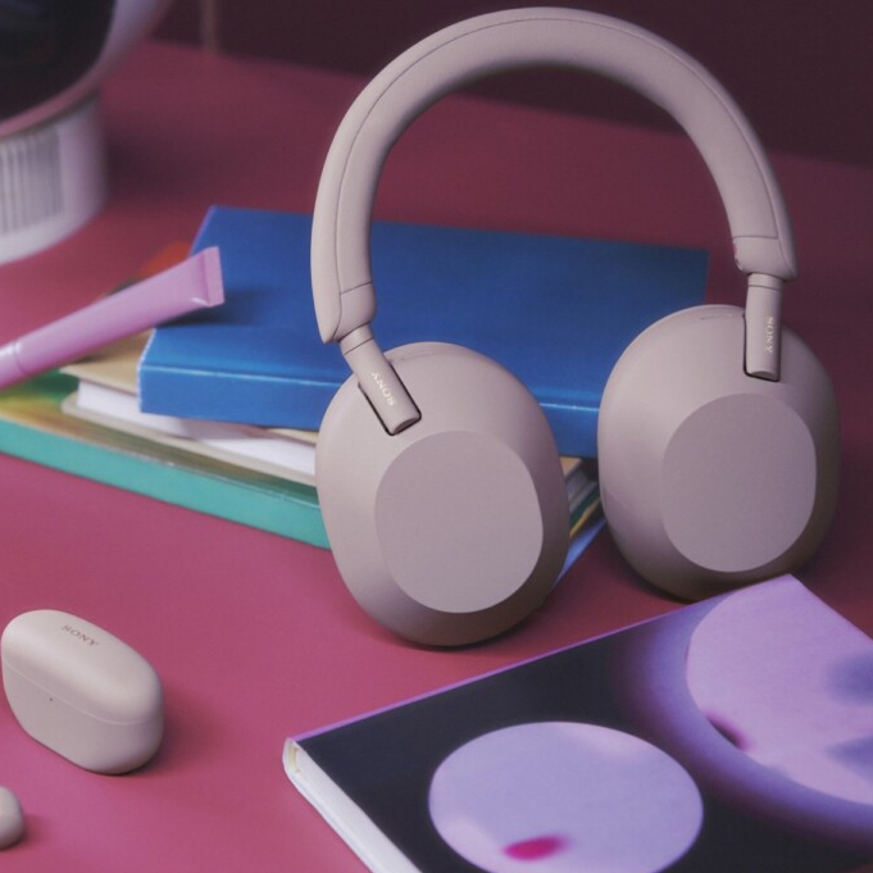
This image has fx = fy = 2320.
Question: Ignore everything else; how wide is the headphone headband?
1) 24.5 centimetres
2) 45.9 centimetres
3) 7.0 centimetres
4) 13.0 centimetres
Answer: 4) 13.0 centimetres

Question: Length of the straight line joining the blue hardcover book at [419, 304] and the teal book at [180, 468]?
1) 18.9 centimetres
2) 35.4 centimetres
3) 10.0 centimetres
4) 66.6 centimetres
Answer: 3) 10.0 centimetres

